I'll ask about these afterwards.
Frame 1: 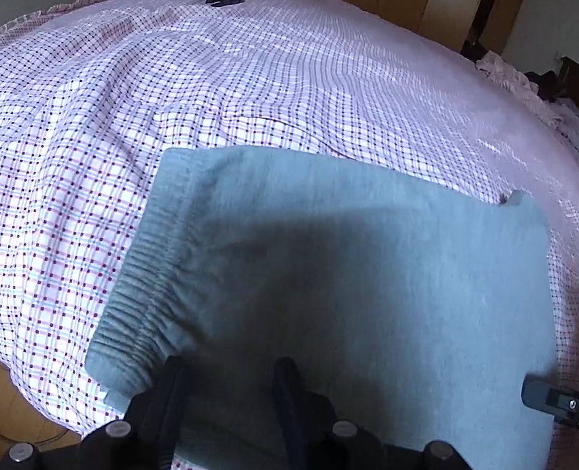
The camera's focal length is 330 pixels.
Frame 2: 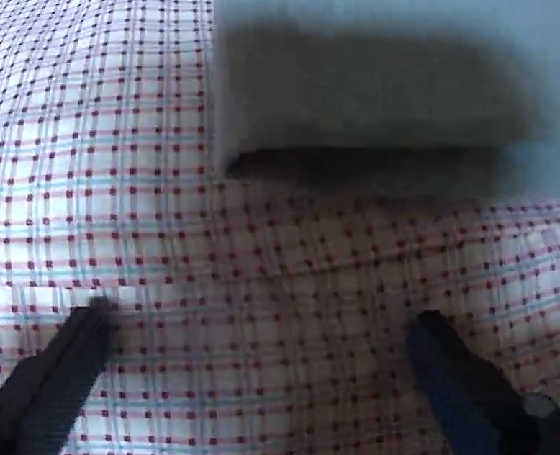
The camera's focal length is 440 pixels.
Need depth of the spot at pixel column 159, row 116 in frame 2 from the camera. Approx. 12.5 cm
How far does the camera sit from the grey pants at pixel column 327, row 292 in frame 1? Approx. 15.0 cm
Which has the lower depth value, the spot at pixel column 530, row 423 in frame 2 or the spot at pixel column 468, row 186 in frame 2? The spot at pixel column 530, row 423 in frame 2
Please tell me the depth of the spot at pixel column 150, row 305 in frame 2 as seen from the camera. Approx. 10.6 cm
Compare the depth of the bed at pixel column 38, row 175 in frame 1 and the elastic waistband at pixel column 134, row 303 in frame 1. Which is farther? The bed
